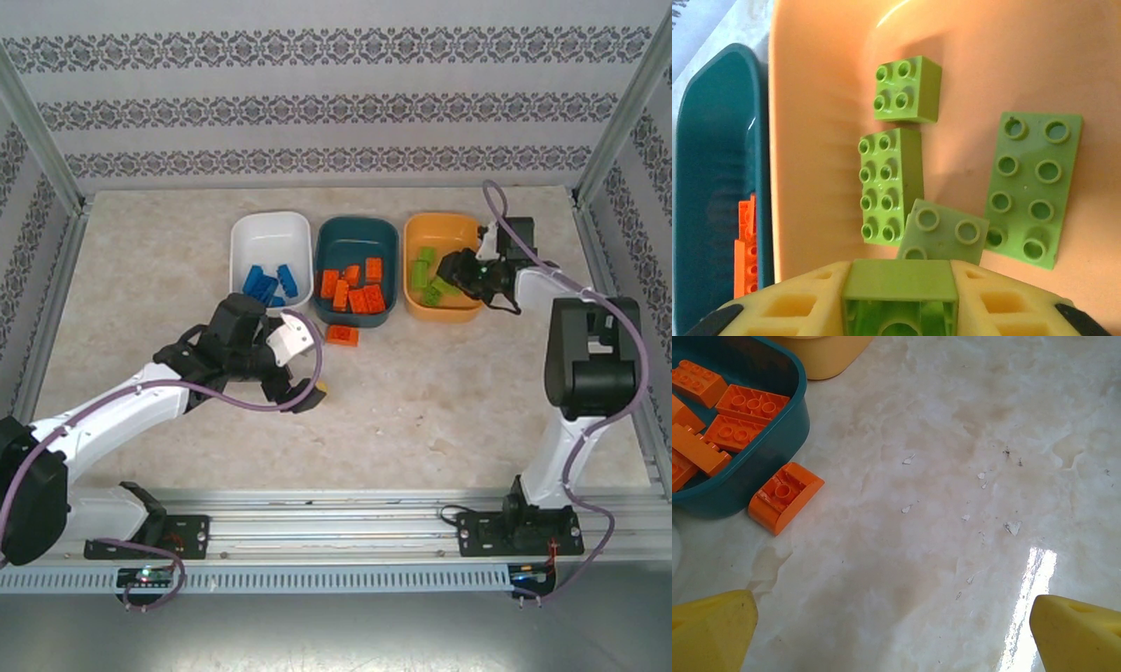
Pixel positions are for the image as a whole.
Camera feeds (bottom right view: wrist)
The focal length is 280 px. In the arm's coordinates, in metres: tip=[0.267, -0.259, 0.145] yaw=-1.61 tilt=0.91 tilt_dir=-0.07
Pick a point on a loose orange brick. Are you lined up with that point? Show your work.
Loose orange brick: at (784, 496)
Going straight down, the gripper lands at: (888, 626)
Gap right in the image ≈ -0.088 m
Gap up in the image ≈ 0.098 m
Image right, in the arm's axes = (cos(yaw), sin(yaw)) = (cos(-1.61), sin(-1.61)) = (-0.039, -0.999)
Image up, in the arm's axes = (-sin(yaw), cos(yaw)) = (0.999, -0.039)
Move = gap right · image right + gap up · image up = -0.088 · (-0.039, -0.999) + 0.098 · (0.999, -0.039) = (0.101, 0.084) m
Target = tip + move = (0.267, -0.259) + (0.101, 0.084) = (0.368, -0.175) m
Length of the move = √(0.101² + 0.084²) = 0.131 m
Lined up (within 0.02 m)? 0.131 ≥ 0.02, so no
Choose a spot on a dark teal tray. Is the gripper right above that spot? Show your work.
Dark teal tray: at (790, 433)
Going straight down, the gripper lands at: (888, 626)
Gap right in the image ≈ -0.083 m
Gap up in the image ≈ 0.144 m
Image right, in the arm's axes = (cos(yaw), sin(yaw)) = (cos(-1.61), sin(-1.61)) = (-0.039, -0.999)
Image up, in the arm's axes = (-sin(yaw), cos(yaw)) = (0.999, -0.039)
Move = gap right · image right + gap up · image up = -0.083 · (-0.039, -0.999) + 0.144 · (0.999, -0.039) = (0.147, 0.077) m
Target = tip + move = (0.267, -0.259) + (0.147, 0.077) = (0.414, -0.182) m
Length of the move = √(0.147² + 0.077²) = 0.166 m
Lined up (within 0.02 m)? 0.166 ≥ 0.02, so no
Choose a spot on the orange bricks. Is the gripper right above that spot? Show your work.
Orange bricks: at (742, 406)
Going straight down, the gripper lands at: (888, 626)
Gap right in the image ≈ -0.144 m
Gap up in the image ≈ 0.194 m
Image right, in the arm's axes = (cos(yaw), sin(yaw)) = (cos(-1.61), sin(-1.61)) = (-0.039, -0.999)
Image up, in the arm's axes = (-sin(yaw), cos(yaw)) = (0.999, -0.039)
Move = gap right · image right + gap up · image up = -0.144 · (-0.039, -0.999) + 0.194 · (0.999, -0.039) = (0.199, 0.136) m
Target = tip + move = (0.267, -0.259) + (0.199, 0.136) = (0.466, -0.123) m
Length of the move = √(0.199² + 0.136²) = 0.241 m
Lined up (within 0.02 m)? 0.241 ≥ 0.02, so no
